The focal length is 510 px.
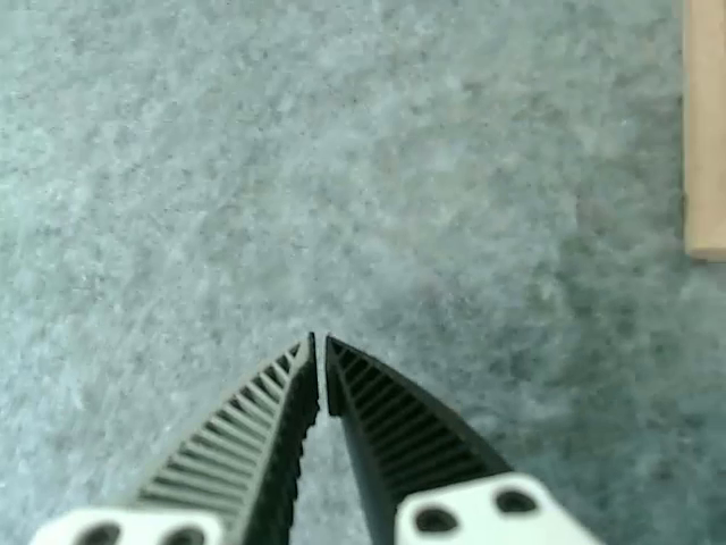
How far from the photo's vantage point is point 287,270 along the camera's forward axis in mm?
168

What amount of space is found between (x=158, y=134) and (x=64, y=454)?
11.7 cm

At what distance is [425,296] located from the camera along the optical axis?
0.158 meters

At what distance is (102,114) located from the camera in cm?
20.5

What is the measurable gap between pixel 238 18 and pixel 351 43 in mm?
48

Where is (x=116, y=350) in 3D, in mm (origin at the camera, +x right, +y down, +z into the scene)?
(-81, 28, 176)

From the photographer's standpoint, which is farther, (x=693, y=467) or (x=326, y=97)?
(x=326, y=97)

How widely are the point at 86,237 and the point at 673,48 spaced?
0.207 m

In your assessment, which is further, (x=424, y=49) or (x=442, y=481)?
(x=424, y=49)

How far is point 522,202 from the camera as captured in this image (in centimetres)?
15.8

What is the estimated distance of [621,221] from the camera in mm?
151

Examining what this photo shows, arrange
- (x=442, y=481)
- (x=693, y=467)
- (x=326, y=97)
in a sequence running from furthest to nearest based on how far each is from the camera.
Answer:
(x=326, y=97) → (x=693, y=467) → (x=442, y=481)

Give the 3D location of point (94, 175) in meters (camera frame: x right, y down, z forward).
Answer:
(-0.099, -0.035, 0.197)

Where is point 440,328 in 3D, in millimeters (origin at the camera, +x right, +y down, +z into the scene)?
(26, 18, 155)

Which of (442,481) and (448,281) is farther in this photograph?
(448,281)

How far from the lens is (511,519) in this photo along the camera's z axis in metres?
0.071

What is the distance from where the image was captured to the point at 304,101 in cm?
18.3

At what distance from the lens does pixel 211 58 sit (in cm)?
19.9

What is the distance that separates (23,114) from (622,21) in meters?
0.232

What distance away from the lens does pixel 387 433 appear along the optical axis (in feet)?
0.308

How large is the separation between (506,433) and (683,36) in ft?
0.434

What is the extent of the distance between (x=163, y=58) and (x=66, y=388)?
0.129 m

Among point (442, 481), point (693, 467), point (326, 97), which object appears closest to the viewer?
point (442, 481)
